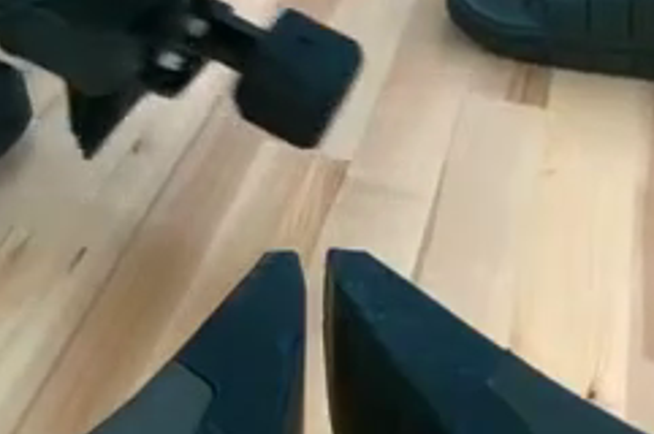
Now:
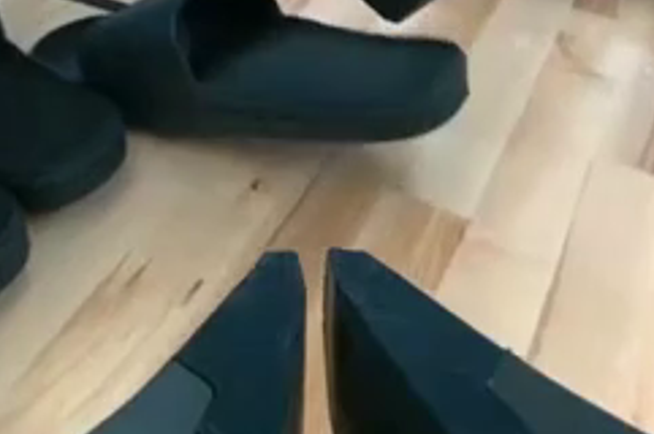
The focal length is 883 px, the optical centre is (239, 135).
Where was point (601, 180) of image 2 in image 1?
[472, 113]
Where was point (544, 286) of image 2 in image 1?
[422, 220]
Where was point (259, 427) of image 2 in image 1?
on the gripper
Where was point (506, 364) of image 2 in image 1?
on the gripper
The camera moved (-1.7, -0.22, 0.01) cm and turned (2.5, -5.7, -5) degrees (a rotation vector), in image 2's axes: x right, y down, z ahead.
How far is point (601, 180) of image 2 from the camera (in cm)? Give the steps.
Same point in image 1: (472, 113)
Lens distortion: small
With the camera's turn undone = (472, 113) rotated by (-2.5, 5.7, 5) degrees = (568, 176)
Shift in x = 568 − 601 = -33 px
Pixels from centre = 568 − 239 = 329 px
Depth = (focal length × move right − pixels from centre × move ahead) / shift = (883 × (-1.7) − 329 × 0.01) / (-33) = (-1501.1 − 3.29) / (-33) = -1504.39 / (-33) = 45.6 cm
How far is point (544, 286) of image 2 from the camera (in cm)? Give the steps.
Same point in image 1: (422, 220)
Lens distortion: small
With the camera's turn undone = (422, 220) rotated by (-2.5, 5.7, 5) degrees = (507, 282)
Shift in x = 507 − 544 = -37 px
Pixels from centre = 507 − 239 = 268 px
Depth = (focal length × move right − pixels from centre × move ahead) / shift = (883 × (-1.7) − 268 × 0.01) / (-37) = (-1501.1 − 2.68) / (-37) = -1503.78 / (-37) = 40.6 cm
